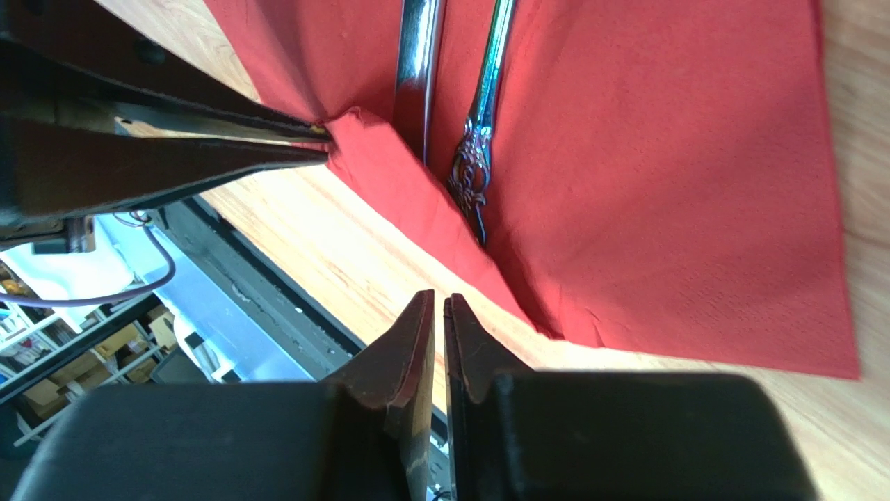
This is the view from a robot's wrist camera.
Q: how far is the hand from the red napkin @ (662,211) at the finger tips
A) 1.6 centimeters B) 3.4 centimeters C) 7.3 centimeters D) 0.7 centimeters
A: C
